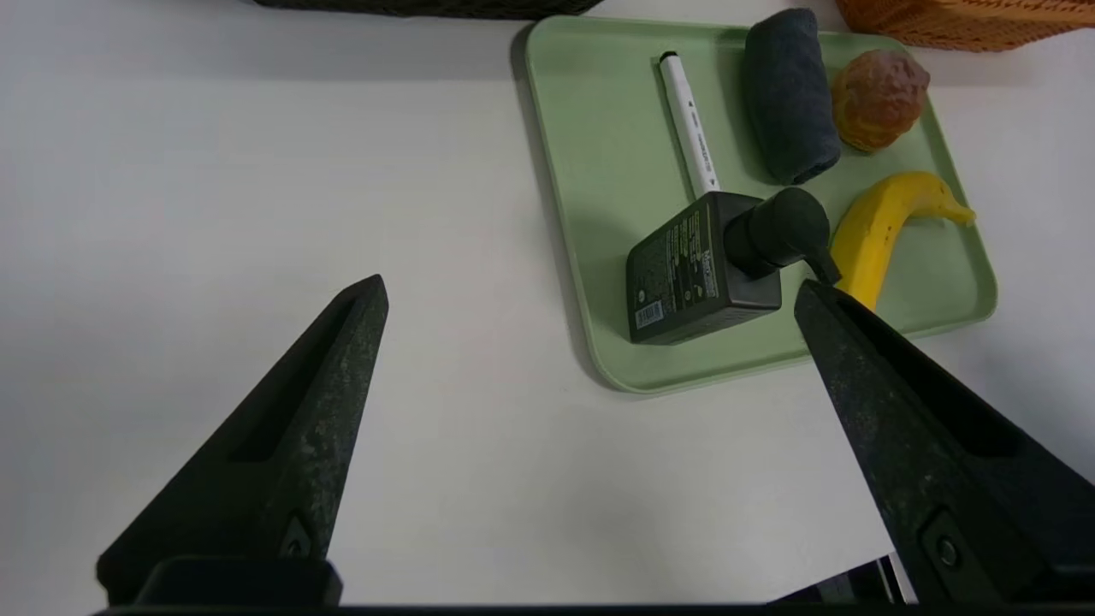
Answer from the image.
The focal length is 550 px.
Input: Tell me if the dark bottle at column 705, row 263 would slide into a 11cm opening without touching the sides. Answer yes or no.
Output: Yes
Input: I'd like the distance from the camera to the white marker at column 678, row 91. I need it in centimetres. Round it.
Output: 40cm
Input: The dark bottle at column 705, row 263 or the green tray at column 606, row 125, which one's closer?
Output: The dark bottle
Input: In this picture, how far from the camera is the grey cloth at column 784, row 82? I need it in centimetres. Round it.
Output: 40cm
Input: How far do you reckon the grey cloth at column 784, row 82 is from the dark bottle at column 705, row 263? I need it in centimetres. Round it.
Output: 21cm
